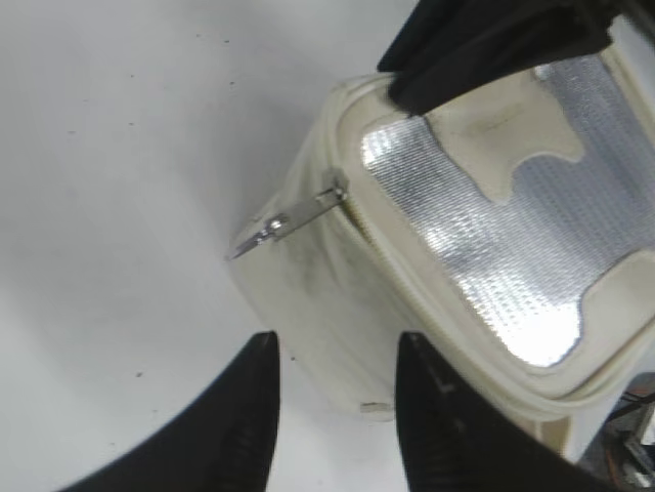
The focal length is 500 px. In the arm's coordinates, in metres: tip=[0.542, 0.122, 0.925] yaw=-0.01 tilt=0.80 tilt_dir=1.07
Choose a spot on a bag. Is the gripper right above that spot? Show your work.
Bag: pixel (485, 224)
Going straight down, the gripper lands at: (195, 387)
Error right in the picture ≈ 0.076 m
Error up in the picture ≈ 0.059 m
Picture right, in the arm's axes = (cos(yaw), sin(yaw)) = (cos(-0.01), sin(-0.01)) = (1.000, -0.010)
Picture up, in the arm's axes = (-sin(yaw), cos(yaw)) = (0.010, 1.000)
Move = error right * picture right + error up * picture up = 0.076 * (1.000, -0.010) + 0.059 * (0.010, 1.000) = (0.077, 0.058) m
Goal = tip + move = (0.542, 0.122) + (0.077, 0.058) = (0.619, 0.180) m
Length of the move = sqrt(0.077^2 + 0.058^2) = 0.096 m
Lined up (within 0.02 m)? 0.096 >= 0.02, so no
